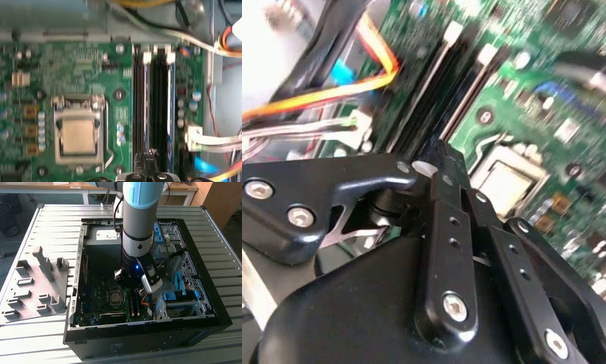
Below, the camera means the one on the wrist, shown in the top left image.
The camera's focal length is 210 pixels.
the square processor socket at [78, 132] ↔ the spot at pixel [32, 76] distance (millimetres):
69
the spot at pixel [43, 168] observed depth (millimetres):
211
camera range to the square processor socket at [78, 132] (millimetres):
201
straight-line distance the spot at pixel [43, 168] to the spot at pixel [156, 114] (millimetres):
122
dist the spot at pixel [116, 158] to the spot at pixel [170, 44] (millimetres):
122
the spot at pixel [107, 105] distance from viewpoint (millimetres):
202
